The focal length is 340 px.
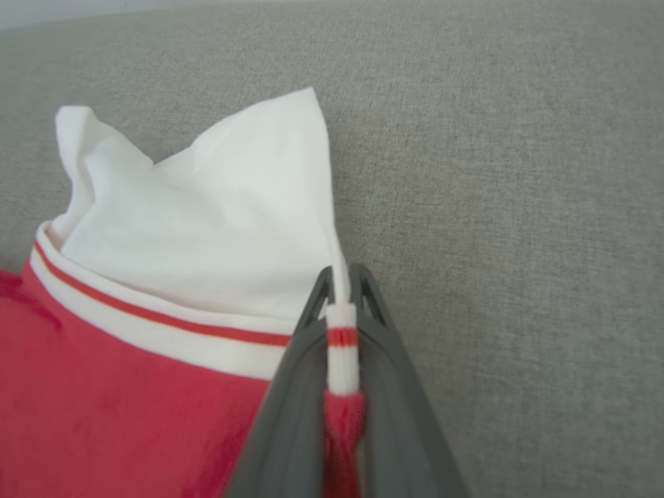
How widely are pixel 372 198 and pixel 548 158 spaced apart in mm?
69

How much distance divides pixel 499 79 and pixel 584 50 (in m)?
0.045

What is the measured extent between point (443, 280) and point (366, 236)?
0.100 ft

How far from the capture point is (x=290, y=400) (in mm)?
63

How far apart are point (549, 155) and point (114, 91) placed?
0.205 meters

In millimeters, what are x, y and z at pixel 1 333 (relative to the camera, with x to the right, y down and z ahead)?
(-116, 29, 115)

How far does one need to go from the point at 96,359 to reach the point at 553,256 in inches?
6.11

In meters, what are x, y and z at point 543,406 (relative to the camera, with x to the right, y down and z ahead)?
(0.061, 0.045, 0.097)

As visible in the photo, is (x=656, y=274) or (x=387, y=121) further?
(x=387, y=121)

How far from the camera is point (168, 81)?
170mm

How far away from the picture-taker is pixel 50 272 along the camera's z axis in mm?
120

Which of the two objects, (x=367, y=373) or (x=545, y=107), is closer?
(x=367, y=373)

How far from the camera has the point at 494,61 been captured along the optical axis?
0.153 m

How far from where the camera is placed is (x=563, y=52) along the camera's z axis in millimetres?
151

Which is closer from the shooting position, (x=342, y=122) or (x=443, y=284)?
(x=443, y=284)

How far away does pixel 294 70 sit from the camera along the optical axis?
163mm

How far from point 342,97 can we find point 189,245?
3.63 inches

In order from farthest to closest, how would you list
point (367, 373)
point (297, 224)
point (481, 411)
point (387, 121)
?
point (387, 121) → point (297, 224) → point (481, 411) → point (367, 373)

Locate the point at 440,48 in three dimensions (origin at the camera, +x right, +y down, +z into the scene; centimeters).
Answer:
(5.2, -9.6, 16.1)

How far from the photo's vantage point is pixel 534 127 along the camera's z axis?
0.135 meters

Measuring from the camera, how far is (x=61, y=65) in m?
0.190

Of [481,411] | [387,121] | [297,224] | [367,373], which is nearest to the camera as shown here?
[367,373]

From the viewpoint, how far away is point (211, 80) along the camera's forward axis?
166 mm
